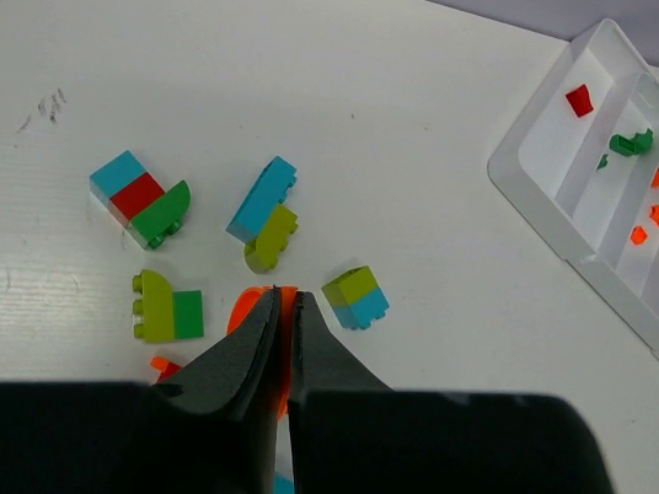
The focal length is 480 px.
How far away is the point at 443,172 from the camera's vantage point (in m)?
0.47

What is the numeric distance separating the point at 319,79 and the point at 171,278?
22.0 centimetres

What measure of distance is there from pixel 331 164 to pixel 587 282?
0.32 meters

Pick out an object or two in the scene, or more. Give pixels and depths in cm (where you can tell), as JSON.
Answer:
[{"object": "thin orange lego", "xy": [244, 311]}, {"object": "tray", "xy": [509, 184], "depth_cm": 48.7}]

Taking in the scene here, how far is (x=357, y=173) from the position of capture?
43.1 cm

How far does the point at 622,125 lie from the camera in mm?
608

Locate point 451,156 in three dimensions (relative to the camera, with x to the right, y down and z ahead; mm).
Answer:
(121, -90, 482)

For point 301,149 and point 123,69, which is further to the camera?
point 301,149

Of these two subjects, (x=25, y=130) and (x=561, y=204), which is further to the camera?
(x=561, y=204)

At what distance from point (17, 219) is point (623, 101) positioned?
0.63 m

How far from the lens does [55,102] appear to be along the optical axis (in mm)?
332

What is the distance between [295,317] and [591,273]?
1.608 ft

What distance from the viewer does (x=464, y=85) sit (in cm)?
50.7

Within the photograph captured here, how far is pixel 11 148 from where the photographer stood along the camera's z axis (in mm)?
315

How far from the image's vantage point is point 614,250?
1.757ft

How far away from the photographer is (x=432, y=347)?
435mm

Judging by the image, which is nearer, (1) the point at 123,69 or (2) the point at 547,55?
(1) the point at 123,69

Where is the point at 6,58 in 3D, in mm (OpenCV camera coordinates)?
(-226, -132, 323)
